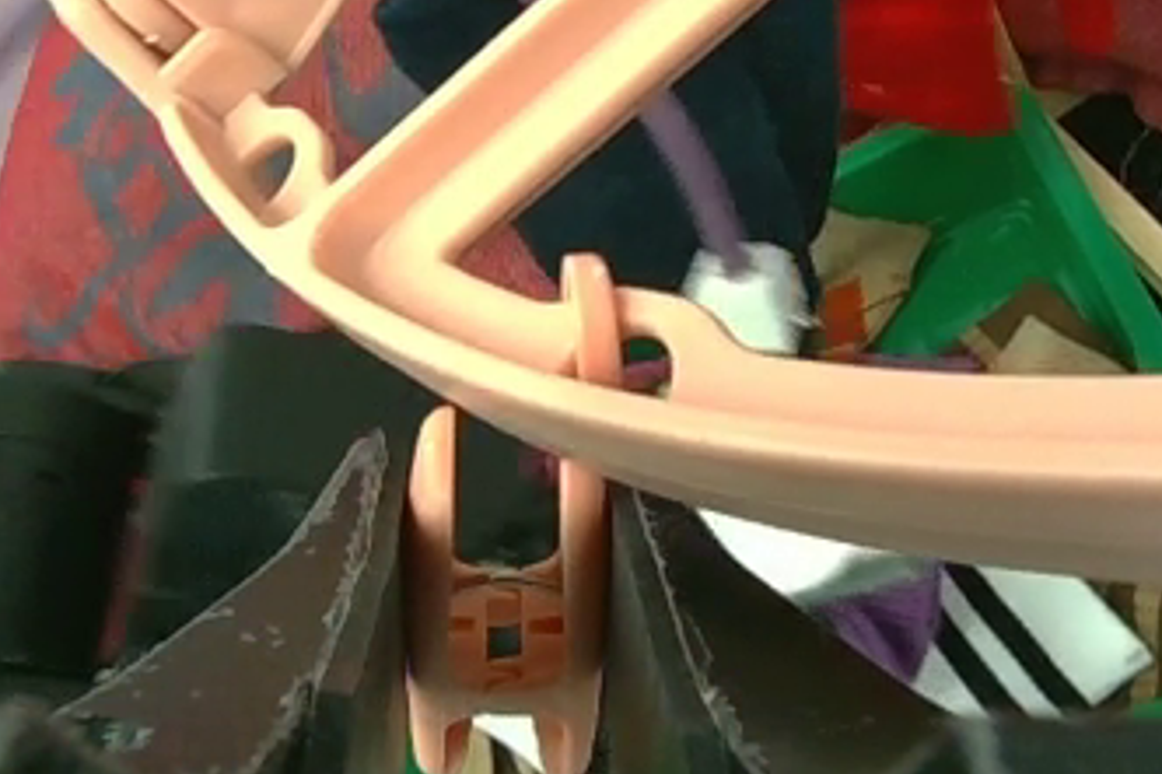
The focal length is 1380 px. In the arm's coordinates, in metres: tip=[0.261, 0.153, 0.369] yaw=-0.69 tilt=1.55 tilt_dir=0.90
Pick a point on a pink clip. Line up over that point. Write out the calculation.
Pink clip: pixel (505, 635)
Spot straight below the gripper: (515, 470)
Gap right in the image ≈ 0.007 m
Gap up in the image ≈ -0.026 m
Image right, in the arm's axes = (cos(yaw), sin(yaw)) = (cos(-0.69), sin(-0.69)) = (0.771, -0.637)
Image up, in the arm's axes = (-sin(yaw), cos(yaw)) = (0.637, 0.771)
Move = gap right × image right + gap up × image up = 0.007 × (0.771, -0.637) + (-0.026) × (0.637, 0.771) = (-0.011, -0.025) m
New position = tip + move = (0.261, 0.153) + (-0.011, -0.025) = (0.250, 0.128) m
Length of the move = √((-0.011)² + (-0.025)²) = 0.027 m
Already lined up (within 0.02 m)? 0.027 ≥ 0.02, so no
